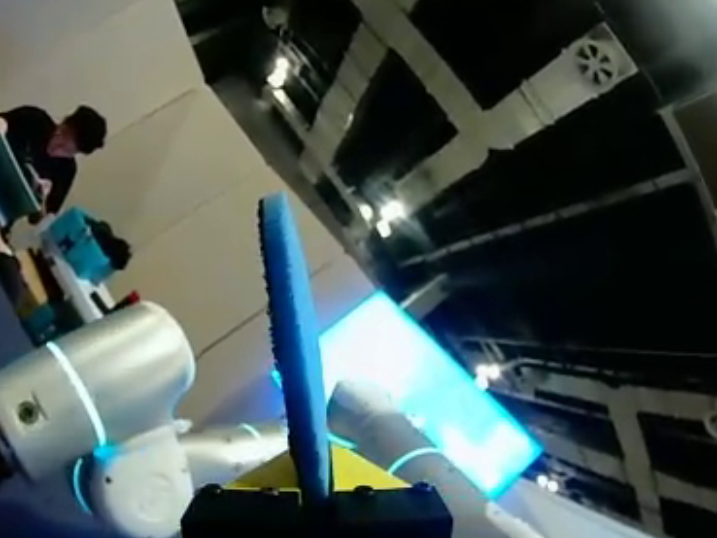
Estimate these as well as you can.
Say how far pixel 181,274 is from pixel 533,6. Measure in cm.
377.4 cm
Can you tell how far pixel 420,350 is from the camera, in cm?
170.8 cm
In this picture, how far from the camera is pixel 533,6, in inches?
120.4 in
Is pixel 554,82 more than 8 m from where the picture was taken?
nope
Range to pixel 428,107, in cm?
476.8 cm
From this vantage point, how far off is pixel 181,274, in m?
2.091 m
